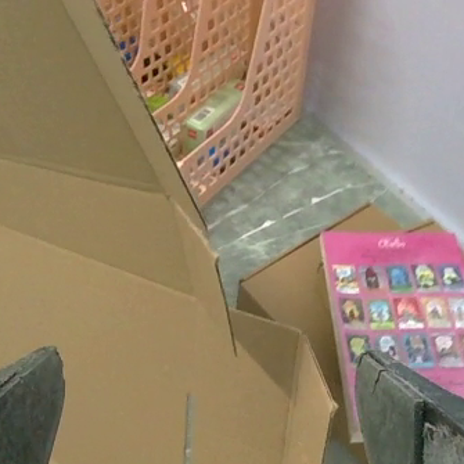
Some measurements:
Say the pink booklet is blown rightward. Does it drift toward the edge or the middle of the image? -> the edge
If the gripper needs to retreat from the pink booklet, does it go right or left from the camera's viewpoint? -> left
